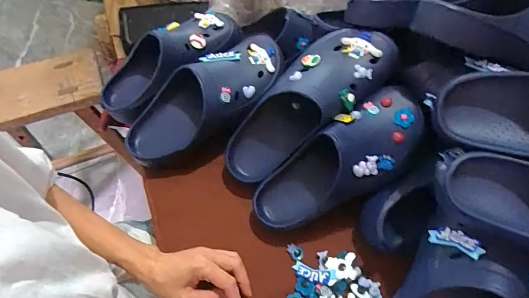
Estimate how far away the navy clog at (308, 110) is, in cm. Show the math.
Endpoints: (226, 168), (391, 38)
True size ≈ 30.9 cm
Apparent size = √((391 - 226)² + (168 - 38)²) = 210 px
Focal length ≈ 340 px
Distance from the camera = focal length · true size / apparent size = 340 · 30.9 / 210 = 50.0 cm
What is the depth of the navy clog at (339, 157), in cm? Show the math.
Endpoints: (261, 222), (422, 110)
True size ≈ 26.6 cm
Apparent size = √((422 - 261)² + (222 - 110)²) = 196 px
Distance from the camera = focal length · true size / apparent size = 340 · 26.6 / 196 = 46.1 cm
